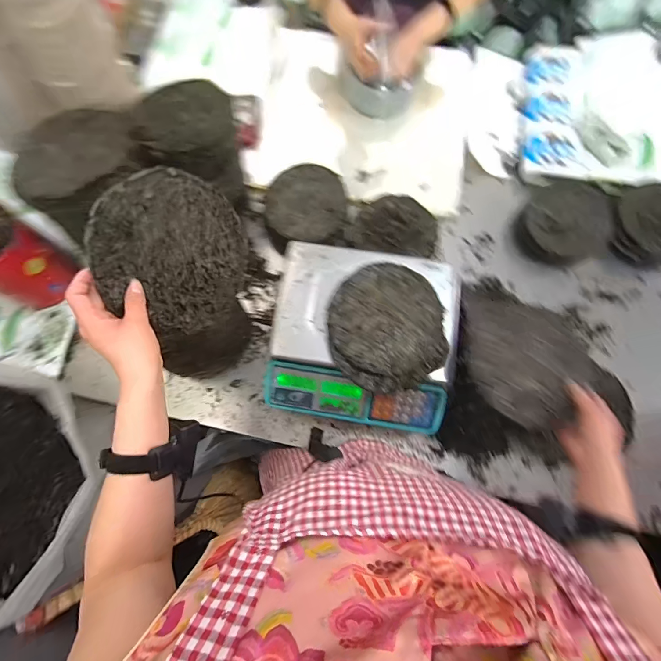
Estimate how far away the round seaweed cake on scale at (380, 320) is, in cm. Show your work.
Opposite edges: (387, 262), (387, 394)
Real size ≈ 22.9 cm
Size in pixels = 394 - 262 = 132 px
Focal length ≈ 340 px
Depth = focal length * real size / size in pixels = 340 * 22.9 / 132 = 59.0 cm
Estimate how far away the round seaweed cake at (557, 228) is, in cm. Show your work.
Opposite edges: (512, 224), (614, 224)
Real size ≈ 24.5 cm
Size in pixels = 614 - 512 = 102 px
Depth = focal length * real size / size in pixels = 340 * 24.5 / 102 = 81.7 cm
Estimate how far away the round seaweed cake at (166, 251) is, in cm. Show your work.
Opposite edges: (163, 166), (163, 336)
Real size ≈ 21.5 cm
Size in pixels = 336 - 166 = 170 px
Depth = focal length * real size / size in pixels = 340 * 21.5 / 170 = 43.0 cm
